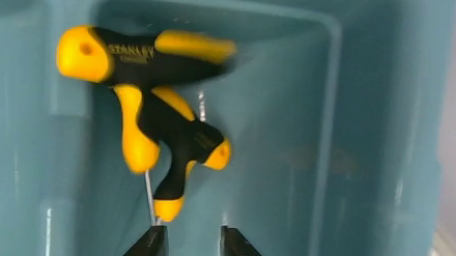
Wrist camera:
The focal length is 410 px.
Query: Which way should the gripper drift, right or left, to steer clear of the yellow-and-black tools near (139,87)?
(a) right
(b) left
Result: (a) right
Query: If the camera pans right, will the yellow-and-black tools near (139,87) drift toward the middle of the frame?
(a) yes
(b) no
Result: (b) no
